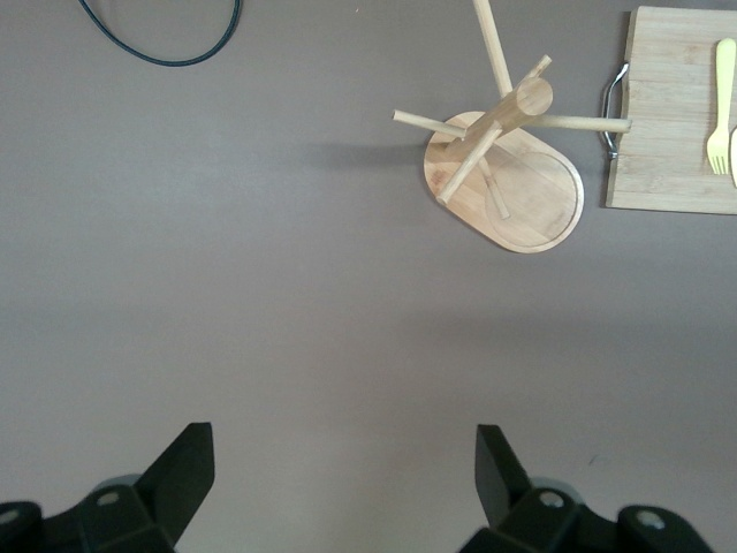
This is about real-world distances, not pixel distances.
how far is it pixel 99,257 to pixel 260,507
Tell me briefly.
Somewhere around 41.7cm.

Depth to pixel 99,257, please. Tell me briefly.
59.0cm.

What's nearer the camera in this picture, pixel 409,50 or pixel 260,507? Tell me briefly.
Pixel 409,50, it seems.

